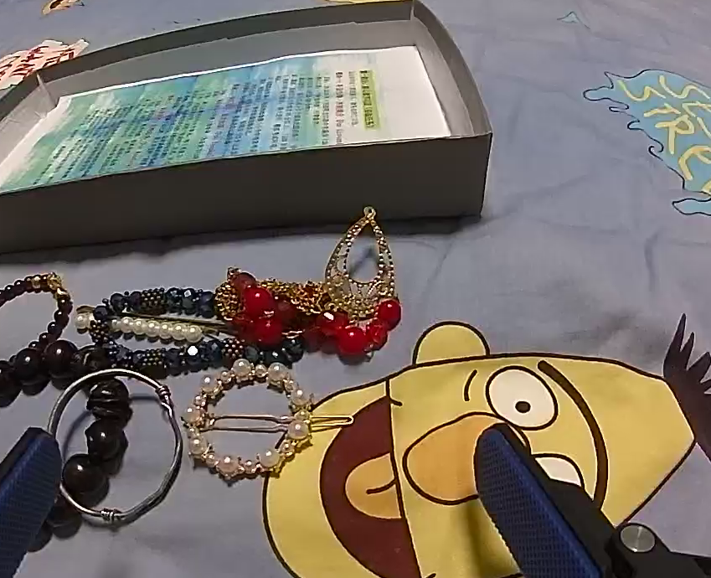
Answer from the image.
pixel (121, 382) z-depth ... 16 centimeters
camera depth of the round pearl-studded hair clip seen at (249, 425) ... 15 centimeters
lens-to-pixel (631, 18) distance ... 39 centimeters
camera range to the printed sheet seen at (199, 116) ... 29 centimeters
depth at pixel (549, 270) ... 17 centimeters
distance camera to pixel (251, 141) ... 26 centimeters
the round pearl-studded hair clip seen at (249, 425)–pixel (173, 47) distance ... 29 centimeters
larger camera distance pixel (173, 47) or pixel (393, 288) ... pixel (173, 47)
